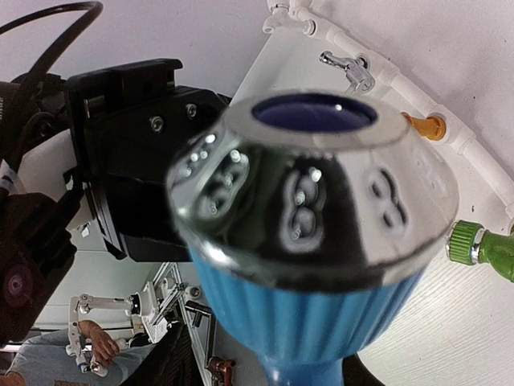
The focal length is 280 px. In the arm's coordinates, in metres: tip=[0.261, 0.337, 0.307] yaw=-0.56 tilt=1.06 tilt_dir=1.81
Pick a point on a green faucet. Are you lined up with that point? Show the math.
Green faucet: pixel (471, 244)
Spot straight below the gripper: (447, 262)
Error right in the picture ~ 0.048 m
Error up in the picture ~ 0.024 m
Picture right, in the arm's axes = (cos(yaw), sin(yaw)) = (cos(-0.56), sin(-0.56)) = (0.847, -0.531)
Picture up, in the arm's axes = (-sin(yaw), cos(yaw)) = (0.531, 0.847)
Move = error right * picture right + error up * picture up = 0.048 * (0.847, -0.531) + 0.024 * (0.531, 0.847) = (0.053, -0.005) m
Goal = tip + move = (0.261, 0.337) + (0.053, -0.005) = (0.314, 0.332) m
Length of the move = sqrt(0.053**2 + (-0.005)**2) = 0.053 m
Lined up (within 0.02 m)? 0.053 >= 0.02, so no
